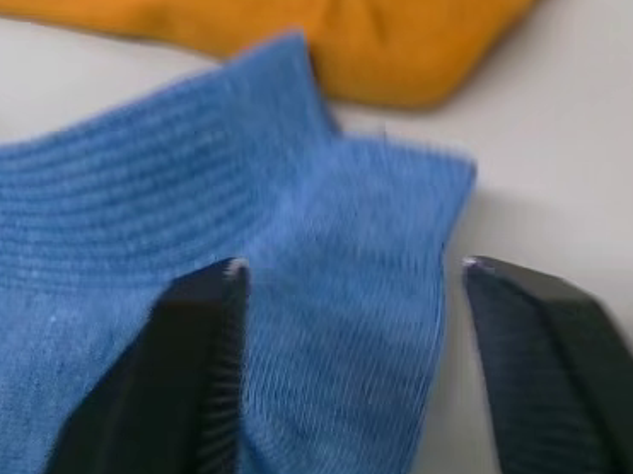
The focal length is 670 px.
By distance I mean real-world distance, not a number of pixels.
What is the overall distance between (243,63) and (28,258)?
0.059 metres

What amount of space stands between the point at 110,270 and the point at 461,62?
3.29 inches

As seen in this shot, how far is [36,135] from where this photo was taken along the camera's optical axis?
16.0cm

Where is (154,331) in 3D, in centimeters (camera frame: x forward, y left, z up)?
(7.2, 1.8, -1.0)

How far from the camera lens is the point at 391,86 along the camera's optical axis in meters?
0.142

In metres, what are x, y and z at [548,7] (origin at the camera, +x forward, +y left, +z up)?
(0.147, -0.052, 0.051)

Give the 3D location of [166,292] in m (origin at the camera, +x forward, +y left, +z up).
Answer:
(0.081, 0.018, -0.007)

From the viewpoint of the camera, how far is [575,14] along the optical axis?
14.6 cm

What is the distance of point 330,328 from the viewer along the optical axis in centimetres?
11.2

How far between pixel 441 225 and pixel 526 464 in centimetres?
4.7

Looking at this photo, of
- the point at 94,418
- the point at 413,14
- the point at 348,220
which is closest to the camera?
the point at 94,418

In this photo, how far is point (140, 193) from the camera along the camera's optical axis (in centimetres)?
13.2

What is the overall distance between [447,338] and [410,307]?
20 millimetres

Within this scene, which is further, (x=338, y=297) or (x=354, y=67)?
(x=354, y=67)

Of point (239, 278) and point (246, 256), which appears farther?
point (246, 256)

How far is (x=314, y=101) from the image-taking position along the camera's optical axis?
0.133m

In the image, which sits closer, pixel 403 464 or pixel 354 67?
pixel 403 464

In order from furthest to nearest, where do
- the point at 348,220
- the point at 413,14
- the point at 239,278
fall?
the point at 413,14 > the point at 348,220 > the point at 239,278

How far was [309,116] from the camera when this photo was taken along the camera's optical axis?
0.429 feet

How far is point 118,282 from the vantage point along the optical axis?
132 millimetres

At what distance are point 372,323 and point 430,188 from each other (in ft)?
0.084

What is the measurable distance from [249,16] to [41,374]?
0.089 meters

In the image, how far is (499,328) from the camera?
0.295 ft
